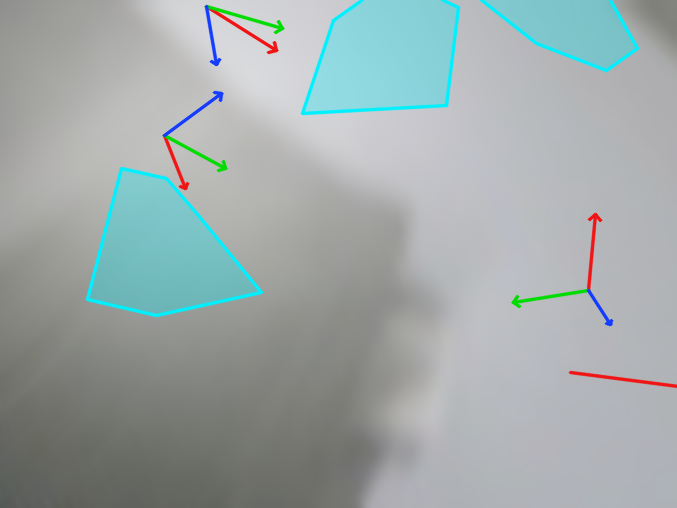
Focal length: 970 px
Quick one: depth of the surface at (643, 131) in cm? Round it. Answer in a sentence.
The surface at (643, 131) sits about 55 cm away.
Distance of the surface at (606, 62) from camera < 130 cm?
Yes
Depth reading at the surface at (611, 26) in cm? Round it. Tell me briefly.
Looks like 62 cm.
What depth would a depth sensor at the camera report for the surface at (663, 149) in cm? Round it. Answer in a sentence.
It's 55 cm away.
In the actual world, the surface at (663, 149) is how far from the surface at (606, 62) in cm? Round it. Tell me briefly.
Somewhere around 7 cm.
